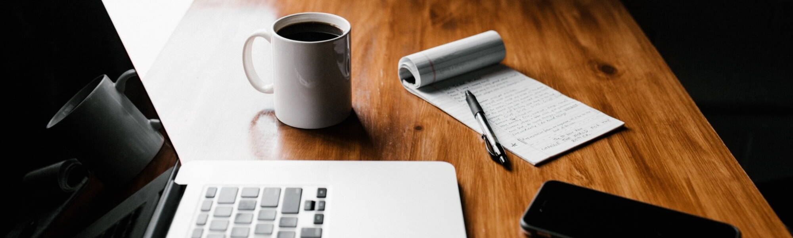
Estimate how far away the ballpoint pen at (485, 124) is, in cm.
64.0
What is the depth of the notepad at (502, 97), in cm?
74.5
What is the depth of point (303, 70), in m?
0.626
